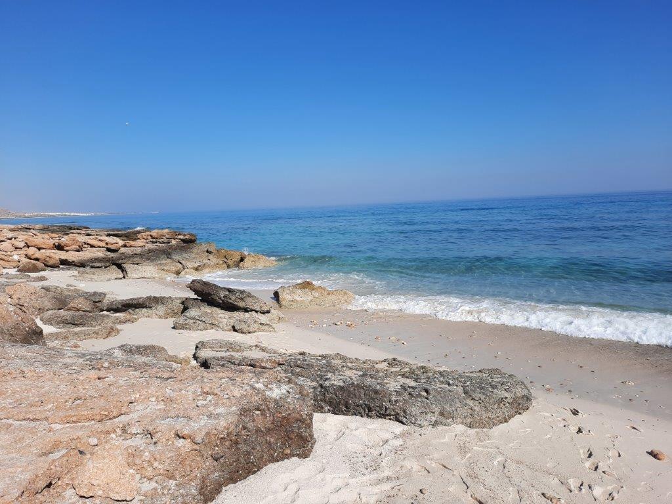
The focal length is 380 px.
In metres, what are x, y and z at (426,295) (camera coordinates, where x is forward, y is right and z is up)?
(12.02, 2.84, -1.38)

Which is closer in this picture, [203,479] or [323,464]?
[203,479]

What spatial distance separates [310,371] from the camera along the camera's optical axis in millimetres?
4406

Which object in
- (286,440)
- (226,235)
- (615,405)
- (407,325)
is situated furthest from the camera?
(226,235)

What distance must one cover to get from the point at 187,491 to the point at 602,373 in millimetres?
6586

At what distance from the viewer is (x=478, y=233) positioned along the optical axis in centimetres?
2909

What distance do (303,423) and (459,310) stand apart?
7.54 meters

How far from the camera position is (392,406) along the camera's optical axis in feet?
13.1

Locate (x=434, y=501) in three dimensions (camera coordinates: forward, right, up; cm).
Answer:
(297, 76, -194)

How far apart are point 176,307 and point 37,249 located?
1517cm

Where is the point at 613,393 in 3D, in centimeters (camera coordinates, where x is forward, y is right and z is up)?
(563, 411, -209)

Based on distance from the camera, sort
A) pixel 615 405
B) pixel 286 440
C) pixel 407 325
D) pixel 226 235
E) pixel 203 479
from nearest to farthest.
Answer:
pixel 203 479, pixel 286 440, pixel 615 405, pixel 407 325, pixel 226 235

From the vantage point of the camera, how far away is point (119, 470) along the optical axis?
2.55m

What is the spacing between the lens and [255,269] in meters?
19.8

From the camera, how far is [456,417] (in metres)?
4.01

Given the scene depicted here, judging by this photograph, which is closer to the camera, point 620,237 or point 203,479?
point 203,479

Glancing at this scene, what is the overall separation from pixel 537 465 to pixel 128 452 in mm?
3448

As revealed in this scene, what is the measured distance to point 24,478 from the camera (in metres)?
2.35

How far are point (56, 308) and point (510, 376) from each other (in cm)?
914

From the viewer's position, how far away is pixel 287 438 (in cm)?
329

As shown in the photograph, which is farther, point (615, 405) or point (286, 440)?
point (615, 405)

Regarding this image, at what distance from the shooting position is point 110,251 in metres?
19.8

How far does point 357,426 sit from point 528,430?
186 cm
